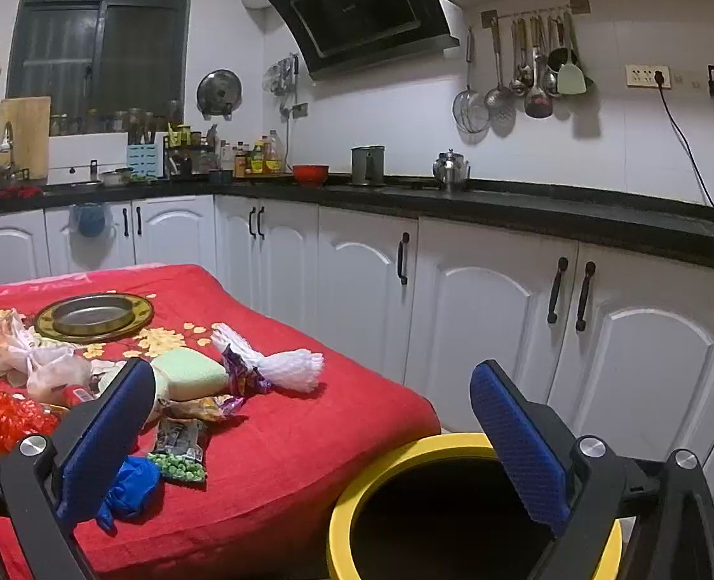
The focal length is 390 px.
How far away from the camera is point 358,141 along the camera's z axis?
1.754m

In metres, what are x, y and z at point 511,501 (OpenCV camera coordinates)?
(0.187, 0.250, 0.386)

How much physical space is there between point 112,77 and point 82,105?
0.850 ft

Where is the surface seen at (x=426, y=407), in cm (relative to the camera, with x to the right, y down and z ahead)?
(8.1, 13.4, 42.7)

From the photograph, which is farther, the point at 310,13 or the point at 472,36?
the point at 310,13

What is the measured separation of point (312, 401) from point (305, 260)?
934mm

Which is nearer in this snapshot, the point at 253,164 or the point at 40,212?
the point at 40,212

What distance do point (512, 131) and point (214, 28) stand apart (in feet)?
6.598

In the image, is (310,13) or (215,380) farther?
(310,13)

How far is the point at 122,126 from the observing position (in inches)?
72.12

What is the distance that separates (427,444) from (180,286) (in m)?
0.514

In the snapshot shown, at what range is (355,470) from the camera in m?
0.330

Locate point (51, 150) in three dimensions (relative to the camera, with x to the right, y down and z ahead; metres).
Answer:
(-1.673, -0.742, 1.563)

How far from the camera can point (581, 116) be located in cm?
100.5

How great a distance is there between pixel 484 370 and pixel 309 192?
3.754 feet

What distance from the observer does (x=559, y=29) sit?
941 millimetres

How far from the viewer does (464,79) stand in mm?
1286

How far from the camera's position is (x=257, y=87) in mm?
2271

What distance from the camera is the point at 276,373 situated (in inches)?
15.40

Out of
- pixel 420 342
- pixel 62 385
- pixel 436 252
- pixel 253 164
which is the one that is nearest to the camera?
pixel 62 385

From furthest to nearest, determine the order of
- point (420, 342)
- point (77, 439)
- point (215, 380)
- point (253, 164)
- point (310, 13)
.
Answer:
point (253, 164) > point (310, 13) > point (420, 342) > point (215, 380) > point (77, 439)

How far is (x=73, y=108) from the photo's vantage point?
5.432ft

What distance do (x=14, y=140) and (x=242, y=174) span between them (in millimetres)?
1393
